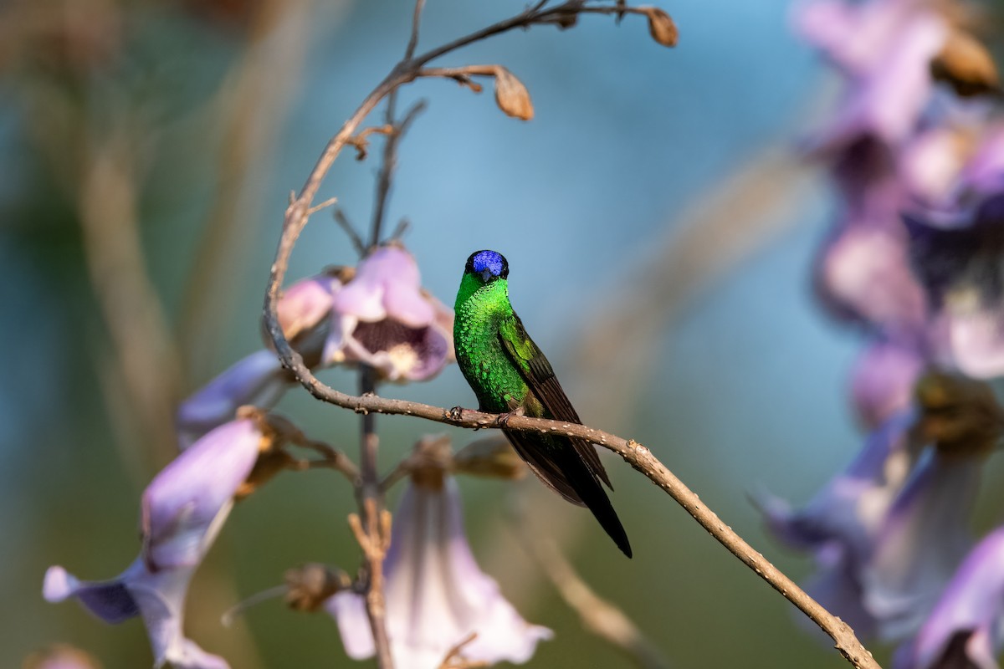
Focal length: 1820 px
3D distance between the dried seed pod at (313, 586) and the green hummingbird at (525, 389) - 4 in.
